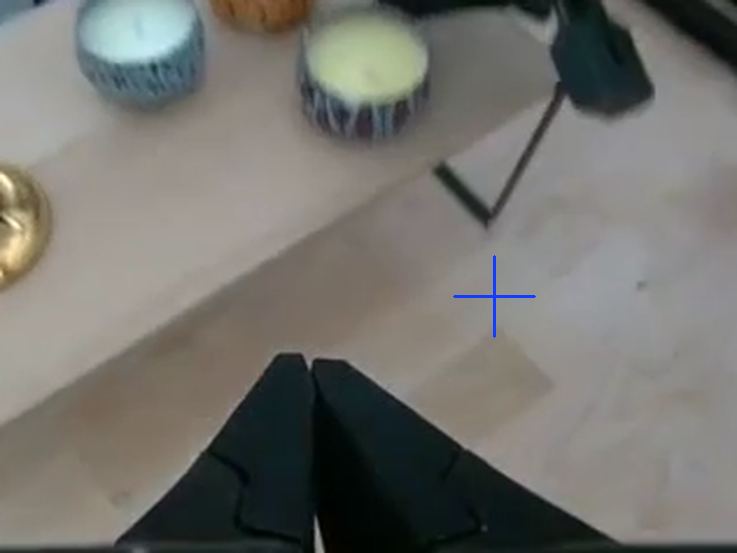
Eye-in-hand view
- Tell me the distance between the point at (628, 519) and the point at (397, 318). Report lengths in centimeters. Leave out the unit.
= 16.9
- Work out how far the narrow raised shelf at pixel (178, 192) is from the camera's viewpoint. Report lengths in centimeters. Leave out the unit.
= 34.0
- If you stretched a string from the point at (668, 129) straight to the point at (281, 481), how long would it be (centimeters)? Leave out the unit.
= 56.9
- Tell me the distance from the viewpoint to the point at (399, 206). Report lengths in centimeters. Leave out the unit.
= 52.5
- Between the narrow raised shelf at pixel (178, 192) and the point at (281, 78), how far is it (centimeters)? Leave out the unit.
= 8.2
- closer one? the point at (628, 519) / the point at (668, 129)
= point at (628, 519)
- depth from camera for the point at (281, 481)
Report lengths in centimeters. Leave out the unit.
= 6.9
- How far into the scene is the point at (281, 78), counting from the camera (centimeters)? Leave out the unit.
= 37.4
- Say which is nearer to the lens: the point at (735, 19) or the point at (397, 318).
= point at (397, 318)
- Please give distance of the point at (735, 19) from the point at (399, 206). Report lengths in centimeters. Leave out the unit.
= 30.9
